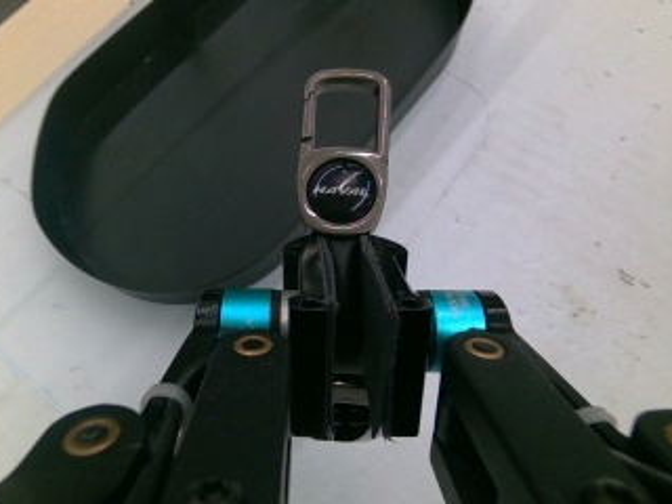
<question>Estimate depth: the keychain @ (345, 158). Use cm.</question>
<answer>9.2 centimeters</answer>
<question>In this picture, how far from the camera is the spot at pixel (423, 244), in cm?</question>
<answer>24.9 centimeters</answer>
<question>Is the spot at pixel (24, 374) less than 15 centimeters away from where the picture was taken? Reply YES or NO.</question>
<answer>NO</answer>
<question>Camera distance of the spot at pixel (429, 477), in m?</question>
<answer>0.212 meters</answer>
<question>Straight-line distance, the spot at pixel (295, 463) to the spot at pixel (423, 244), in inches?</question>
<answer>5.0 inches</answer>
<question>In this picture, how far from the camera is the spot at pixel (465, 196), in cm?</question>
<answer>26.0 centimeters</answer>
